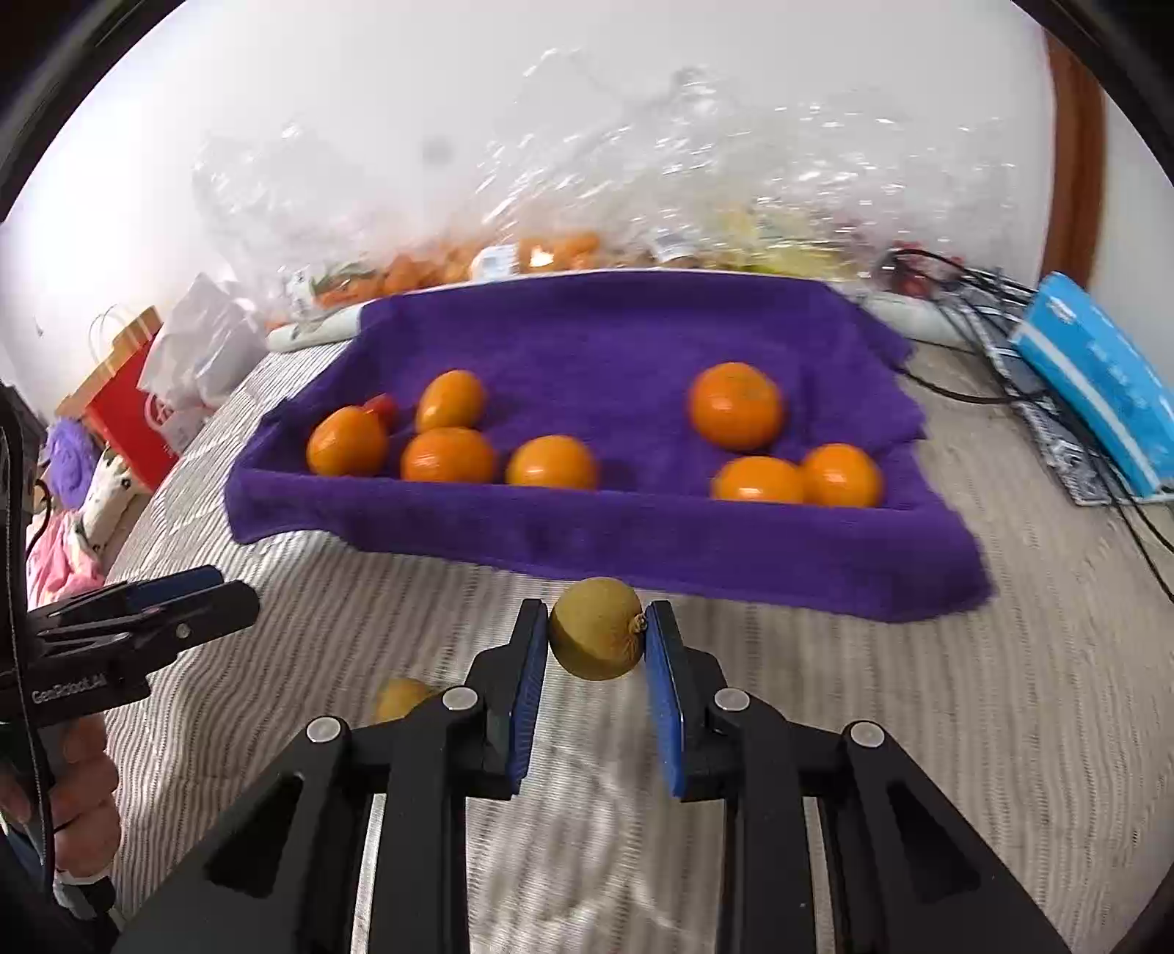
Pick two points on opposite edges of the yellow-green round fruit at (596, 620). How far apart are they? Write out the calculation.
True span: about 2.7 cm
Endpoints: (596, 578), (596, 681)
Span in pixels = 681 - 578 = 103 px
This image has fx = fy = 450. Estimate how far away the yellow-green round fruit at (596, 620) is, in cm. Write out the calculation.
Depth = focal length * true span / span in pixels = 450 * 2.7 / 103 = 11.8 cm
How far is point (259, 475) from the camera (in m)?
0.193
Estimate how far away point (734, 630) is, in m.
0.152
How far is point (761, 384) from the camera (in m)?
0.187
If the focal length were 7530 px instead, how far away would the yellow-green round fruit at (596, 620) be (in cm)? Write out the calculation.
Depth = focal length * true span / span in pixels = 7530 * 2.7 / 103 = 197.4 cm
